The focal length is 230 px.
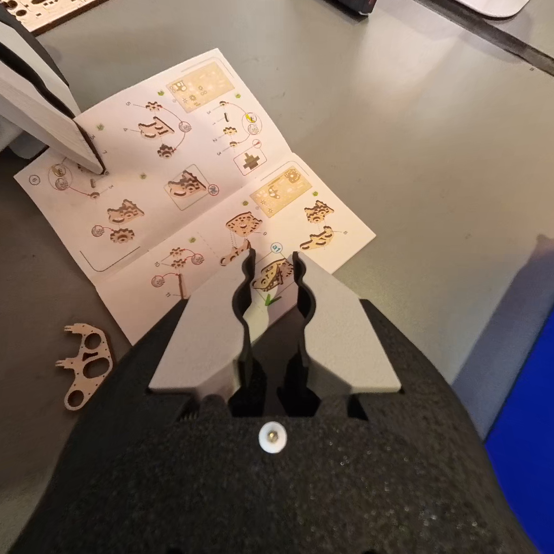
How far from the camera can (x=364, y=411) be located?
5.8 centimetres

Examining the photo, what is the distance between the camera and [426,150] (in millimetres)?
184

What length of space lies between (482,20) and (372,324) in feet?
1.143

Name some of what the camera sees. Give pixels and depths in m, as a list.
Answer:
- grey table [389,150]: 0.183 m
- sheet [192,168]: 0.160 m
- wooden parts board [45,12]: 0.207 m
- blue panel [533,389]: 0.125 m

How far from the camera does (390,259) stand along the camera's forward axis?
158 mm

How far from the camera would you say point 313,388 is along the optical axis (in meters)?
0.074

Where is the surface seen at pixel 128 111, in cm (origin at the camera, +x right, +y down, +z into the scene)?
(-9.5, -10.6, 14.8)

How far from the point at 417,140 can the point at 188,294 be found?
0.690ft

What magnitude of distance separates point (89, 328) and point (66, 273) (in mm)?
42

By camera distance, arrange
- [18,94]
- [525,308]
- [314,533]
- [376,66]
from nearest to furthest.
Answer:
[314,533], [18,94], [525,308], [376,66]

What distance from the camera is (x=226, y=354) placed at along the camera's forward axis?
0.236 ft

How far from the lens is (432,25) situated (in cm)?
22.4

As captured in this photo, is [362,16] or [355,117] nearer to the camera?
[355,117]

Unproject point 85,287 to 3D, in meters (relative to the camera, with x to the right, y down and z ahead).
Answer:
(-0.121, 0.006, 0.147)

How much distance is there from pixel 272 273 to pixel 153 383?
0.099m

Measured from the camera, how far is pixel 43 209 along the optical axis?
158 mm

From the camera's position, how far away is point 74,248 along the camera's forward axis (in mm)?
153

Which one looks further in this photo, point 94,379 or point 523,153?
point 523,153
